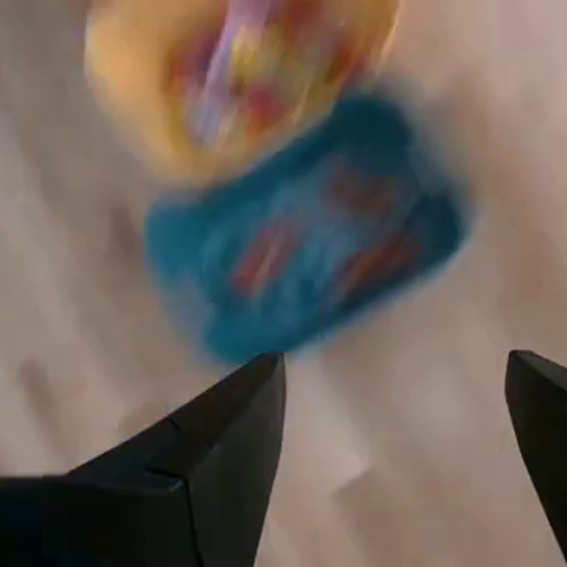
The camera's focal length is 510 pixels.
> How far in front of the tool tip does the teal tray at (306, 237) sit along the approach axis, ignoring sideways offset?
Roughly 0.207 meters ahead of the tips.
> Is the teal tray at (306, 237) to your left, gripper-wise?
yep
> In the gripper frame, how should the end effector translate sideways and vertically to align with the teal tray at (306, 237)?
Move 0.040 meters left and 0.027 meters down.
